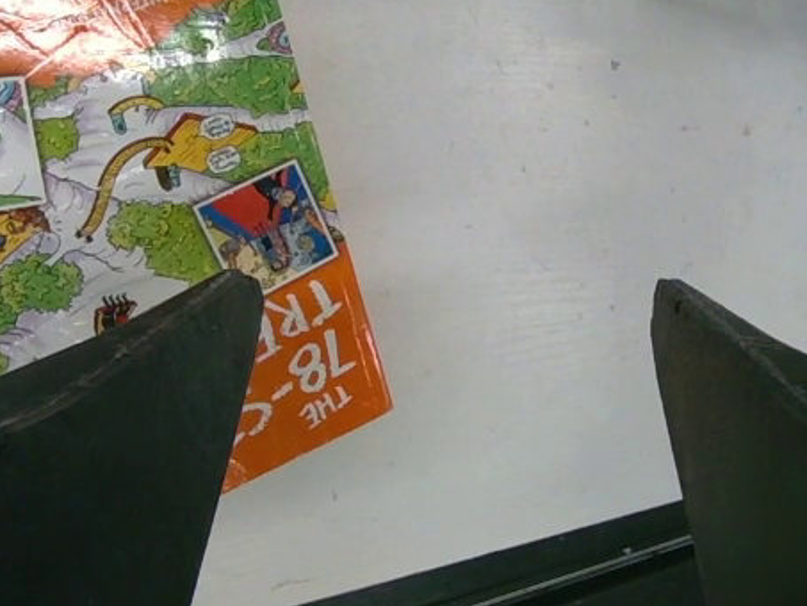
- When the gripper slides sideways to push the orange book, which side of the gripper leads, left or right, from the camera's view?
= left
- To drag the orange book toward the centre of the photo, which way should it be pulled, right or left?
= right
